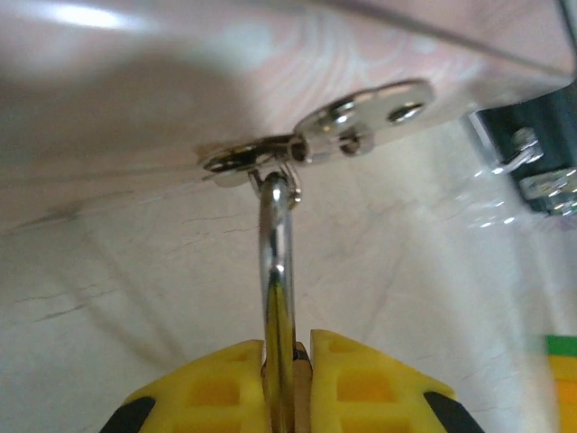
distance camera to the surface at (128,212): 3.7 in
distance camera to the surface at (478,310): 9.6 in
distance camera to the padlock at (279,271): 2.7 in
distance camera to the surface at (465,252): 9.7 in
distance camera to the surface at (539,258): 15.2 in
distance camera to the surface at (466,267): 9.6 in
